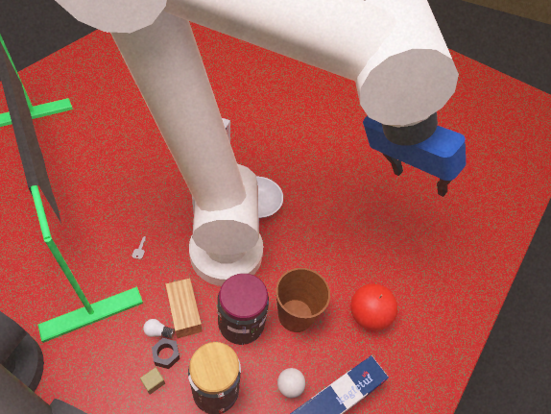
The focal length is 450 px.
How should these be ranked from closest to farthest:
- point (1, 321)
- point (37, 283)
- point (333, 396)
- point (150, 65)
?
point (150, 65)
point (1, 321)
point (333, 396)
point (37, 283)

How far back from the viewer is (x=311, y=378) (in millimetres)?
716

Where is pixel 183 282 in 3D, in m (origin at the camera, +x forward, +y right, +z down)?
(0.755, -0.153, 0.127)

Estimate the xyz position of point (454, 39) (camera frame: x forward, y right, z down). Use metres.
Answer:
(2.523, 0.990, -0.923)

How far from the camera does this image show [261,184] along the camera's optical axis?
92.3 centimetres

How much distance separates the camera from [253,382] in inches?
27.73

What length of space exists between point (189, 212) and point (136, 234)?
107 millimetres

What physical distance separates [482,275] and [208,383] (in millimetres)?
561

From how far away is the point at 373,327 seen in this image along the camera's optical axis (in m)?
0.733

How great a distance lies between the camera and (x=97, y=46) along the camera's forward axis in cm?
115.8

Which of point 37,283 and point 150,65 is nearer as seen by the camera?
point 150,65

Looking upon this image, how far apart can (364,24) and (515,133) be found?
82.4 centimetres

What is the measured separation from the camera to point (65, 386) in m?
0.676

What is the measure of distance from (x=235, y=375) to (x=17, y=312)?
39.9 centimetres

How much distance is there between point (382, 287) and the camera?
0.750m

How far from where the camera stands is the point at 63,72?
1.088 metres

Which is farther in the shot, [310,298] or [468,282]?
[468,282]
